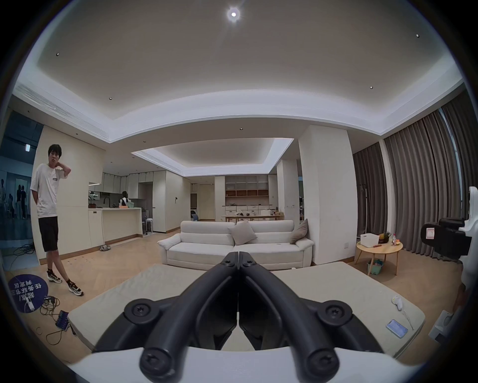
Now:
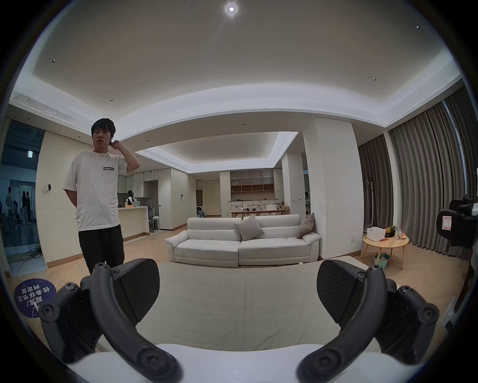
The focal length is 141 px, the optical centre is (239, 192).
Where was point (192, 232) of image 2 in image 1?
[185, 235]
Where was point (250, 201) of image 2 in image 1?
[244, 206]
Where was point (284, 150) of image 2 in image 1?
[279, 156]
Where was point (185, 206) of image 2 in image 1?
[179, 209]
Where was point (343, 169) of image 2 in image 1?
[337, 176]
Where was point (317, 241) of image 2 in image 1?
[310, 247]
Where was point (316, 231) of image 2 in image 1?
[309, 237]
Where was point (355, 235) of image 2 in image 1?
[348, 241]
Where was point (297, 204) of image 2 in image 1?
[291, 210]
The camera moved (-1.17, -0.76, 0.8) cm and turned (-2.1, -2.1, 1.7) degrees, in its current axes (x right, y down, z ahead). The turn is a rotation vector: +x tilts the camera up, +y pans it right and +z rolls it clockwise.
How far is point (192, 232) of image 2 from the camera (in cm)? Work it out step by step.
Match in image 1: (185, 235)
Lens distortion: small
Without the rotation = (185, 235) rotated by (2.1, 2.1, -1.7) degrees = (193, 230)
Disparity in y = 230 − 232 = -2 px, too small to triangulate
Depth ≈ 277.4 cm
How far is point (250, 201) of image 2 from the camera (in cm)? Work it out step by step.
Match in image 1: (244, 206)
Lens distortion: small
Without the rotation = (244, 206) rotated by (2.1, 2.1, -1.7) degrees = (249, 201)
Disparity in x = 249 − 250 = -1 px, too small to triangulate
Depth ≈ 591.3 cm
